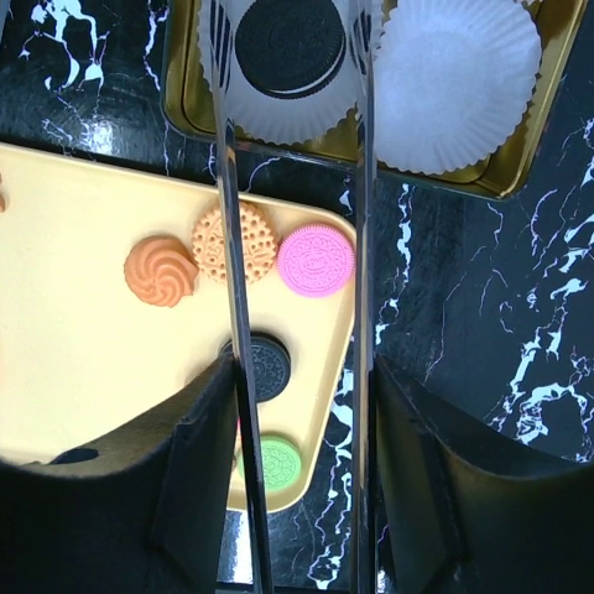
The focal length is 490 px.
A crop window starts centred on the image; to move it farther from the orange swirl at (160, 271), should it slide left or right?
right
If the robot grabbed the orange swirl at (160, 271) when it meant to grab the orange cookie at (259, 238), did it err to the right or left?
left
